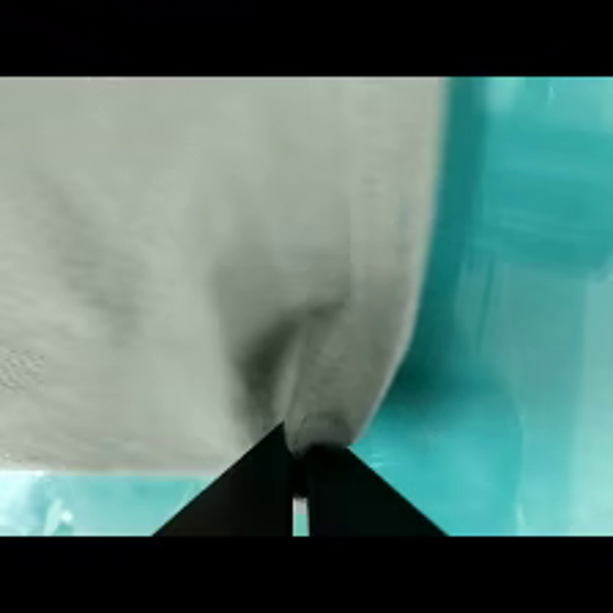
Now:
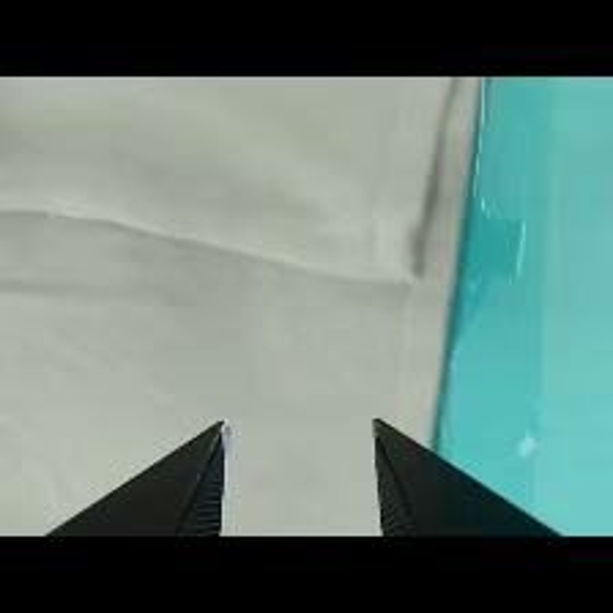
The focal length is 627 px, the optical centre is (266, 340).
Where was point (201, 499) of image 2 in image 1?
on the gripper
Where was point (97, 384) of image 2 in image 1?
out of view
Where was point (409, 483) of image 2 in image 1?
on the gripper
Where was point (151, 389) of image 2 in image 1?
out of view
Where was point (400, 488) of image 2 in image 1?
on the gripper
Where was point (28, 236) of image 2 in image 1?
out of view
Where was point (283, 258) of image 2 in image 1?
out of view
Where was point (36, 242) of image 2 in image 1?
out of view
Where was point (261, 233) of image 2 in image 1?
out of view
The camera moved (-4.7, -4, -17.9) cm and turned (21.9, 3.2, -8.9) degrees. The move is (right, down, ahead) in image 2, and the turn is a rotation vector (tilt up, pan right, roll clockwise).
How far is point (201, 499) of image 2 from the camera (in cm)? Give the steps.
Same point in image 1: it moves with the camera, so can't triangulate
Depth ≈ 13.7 cm
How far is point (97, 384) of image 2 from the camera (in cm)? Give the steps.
Same point in image 1: out of view, so can't triangulate
Depth ≈ 31.5 cm
